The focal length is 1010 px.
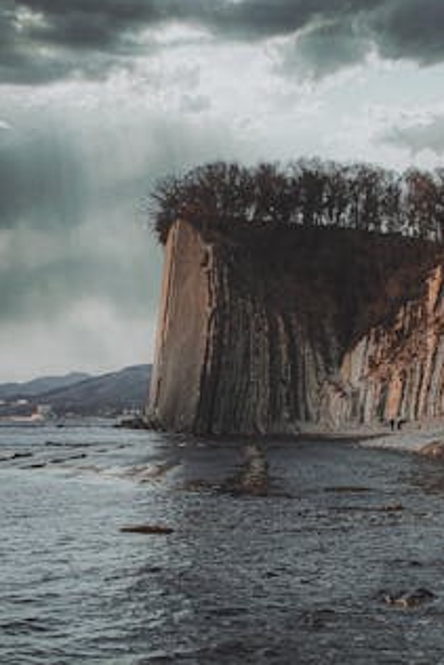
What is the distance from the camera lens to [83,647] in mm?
10703

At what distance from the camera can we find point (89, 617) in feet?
40.4

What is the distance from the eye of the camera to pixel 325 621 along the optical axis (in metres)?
12.0

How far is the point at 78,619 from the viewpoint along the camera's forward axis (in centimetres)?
1219

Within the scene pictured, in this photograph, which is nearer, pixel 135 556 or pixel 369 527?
pixel 135 556

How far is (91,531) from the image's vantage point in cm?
2137

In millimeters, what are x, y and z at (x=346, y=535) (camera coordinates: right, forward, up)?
(2452, 20322, -4060)

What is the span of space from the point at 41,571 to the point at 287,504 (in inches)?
477

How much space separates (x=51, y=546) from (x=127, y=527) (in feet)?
9.77

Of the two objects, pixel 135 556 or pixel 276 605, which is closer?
pixel 276 605

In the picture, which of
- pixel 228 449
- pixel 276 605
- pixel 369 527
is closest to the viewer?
pixel 276 605

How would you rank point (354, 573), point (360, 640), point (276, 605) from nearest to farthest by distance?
1. point (360, 640)
2. point (276, 605)
3. point (354, 573)

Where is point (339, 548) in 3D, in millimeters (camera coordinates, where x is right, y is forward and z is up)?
(2123, 18531, -3934)

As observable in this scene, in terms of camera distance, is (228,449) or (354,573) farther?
(228,449)

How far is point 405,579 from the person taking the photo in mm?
14977

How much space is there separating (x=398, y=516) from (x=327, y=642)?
42.9ft

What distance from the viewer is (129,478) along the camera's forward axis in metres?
37.8

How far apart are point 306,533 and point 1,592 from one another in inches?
324

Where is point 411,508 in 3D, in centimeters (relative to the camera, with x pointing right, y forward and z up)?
(465, 2534, -436)

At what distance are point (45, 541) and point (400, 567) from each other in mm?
7195

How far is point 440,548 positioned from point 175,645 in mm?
8576

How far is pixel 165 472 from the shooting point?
40496mm

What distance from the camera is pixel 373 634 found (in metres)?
11.2
